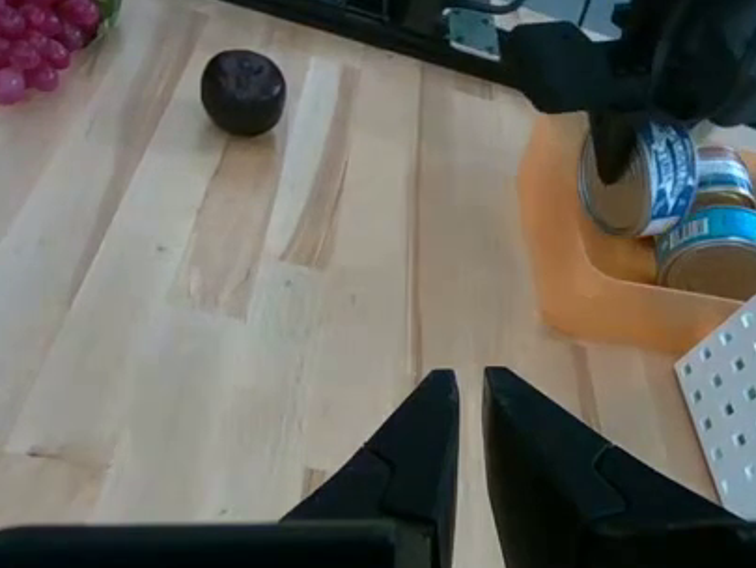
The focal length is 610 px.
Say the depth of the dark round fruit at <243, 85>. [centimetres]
39.8 cm.
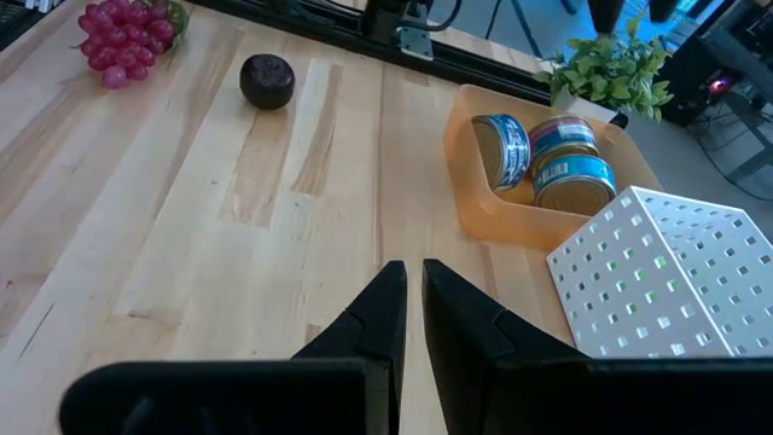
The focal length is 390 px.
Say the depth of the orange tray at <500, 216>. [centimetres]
37.6 cm.
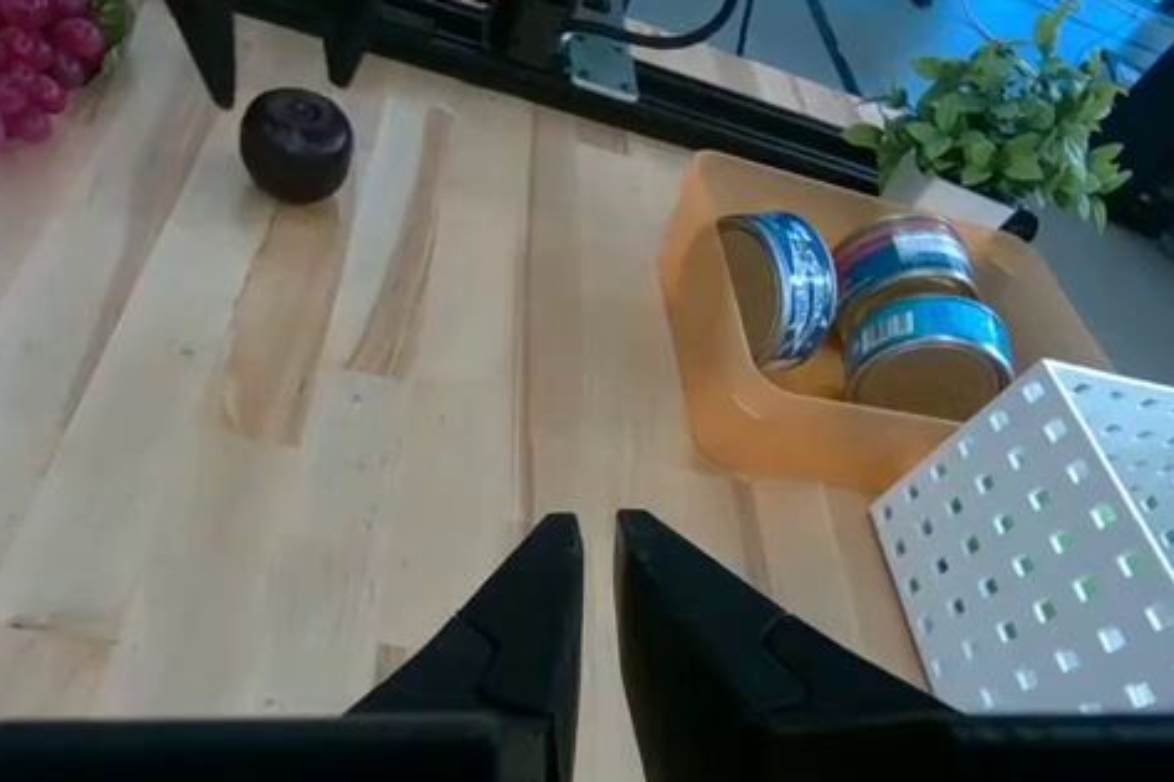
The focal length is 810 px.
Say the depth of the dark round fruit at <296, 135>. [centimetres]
39.8 cm.
